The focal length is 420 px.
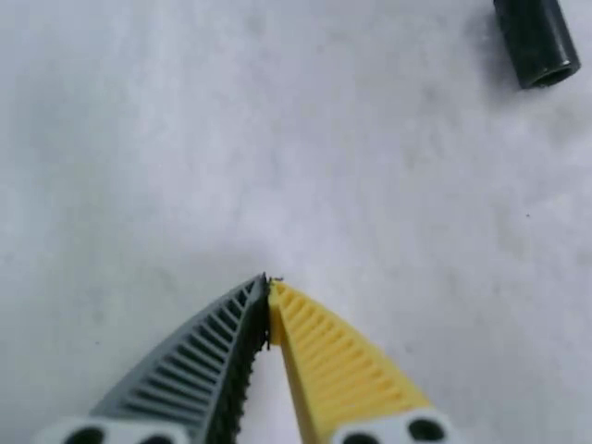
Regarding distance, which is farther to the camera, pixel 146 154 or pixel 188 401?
pixel 146 154

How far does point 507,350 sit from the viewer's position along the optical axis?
0.13 meters

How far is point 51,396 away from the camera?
0.14 metres

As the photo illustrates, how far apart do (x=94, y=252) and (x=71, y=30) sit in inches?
3.30

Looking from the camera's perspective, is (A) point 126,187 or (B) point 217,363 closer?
(B) point 217,363

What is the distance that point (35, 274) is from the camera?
0.14m

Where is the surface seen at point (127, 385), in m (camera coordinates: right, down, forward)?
(-0.035, 0.033, 0.085)

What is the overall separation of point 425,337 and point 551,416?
45 millimetres

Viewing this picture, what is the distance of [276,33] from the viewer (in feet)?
0.49

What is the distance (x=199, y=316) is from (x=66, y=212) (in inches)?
2.87

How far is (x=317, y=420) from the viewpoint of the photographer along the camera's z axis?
0.08 m

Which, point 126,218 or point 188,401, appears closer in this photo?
point 188,401

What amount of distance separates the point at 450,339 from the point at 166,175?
10.9 cm

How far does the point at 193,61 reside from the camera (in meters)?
0.15

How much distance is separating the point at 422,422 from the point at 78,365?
0.11m

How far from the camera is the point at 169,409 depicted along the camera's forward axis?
0.08 m

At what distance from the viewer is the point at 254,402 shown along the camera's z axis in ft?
0.44

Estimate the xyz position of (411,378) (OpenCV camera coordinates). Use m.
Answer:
(0.036, 0.049, 0.133)

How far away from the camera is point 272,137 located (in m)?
0.14

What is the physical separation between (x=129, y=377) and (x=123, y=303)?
0.06 m

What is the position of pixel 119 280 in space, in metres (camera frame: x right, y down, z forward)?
(-0.060, 0.020, 0.142)
